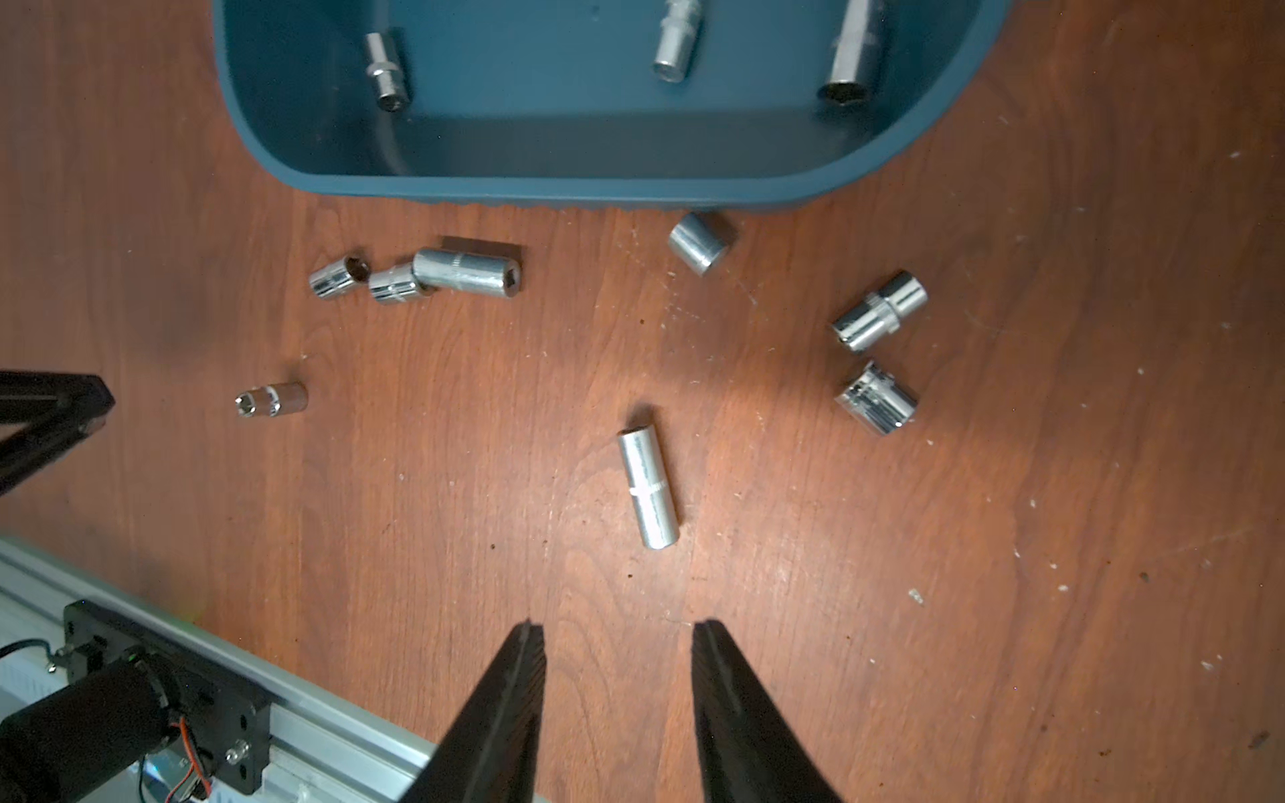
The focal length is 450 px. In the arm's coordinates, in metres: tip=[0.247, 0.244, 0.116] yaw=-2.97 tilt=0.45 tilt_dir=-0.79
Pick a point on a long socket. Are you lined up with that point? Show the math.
Long socket: at (648, 489)
Spot straight below the gripper: (695, 498)
Gap right in the picture ≈ -0.018 m
Gap up in the picture ≈ 0.006 m
Picture right, in the arm's axes = (cos(yaw), sin(yaw)) = (cos(-2.97), sin(-2.97)) = (-0.985, -0.171)
Picture up, in the arm's axes = (-sin(yaw), cos(yaw)) = (0.171, -0.985)
Move = gap right * picture right + gap up * picture up = -0.018 * (-0.985, -0.171) + 0.006 * (0.171, -0.985) = (0.019, -0.003) m
Goal = tip + move = (0.247, 0.244) + (0.019, -0.003) = (0.266, 0.241) m
Length of the move = sqrt(0.019^2 + (-0.003)^2) = 0.019 m
Lined up (within 0.02 m)? 0.019 < 0.02, so yes
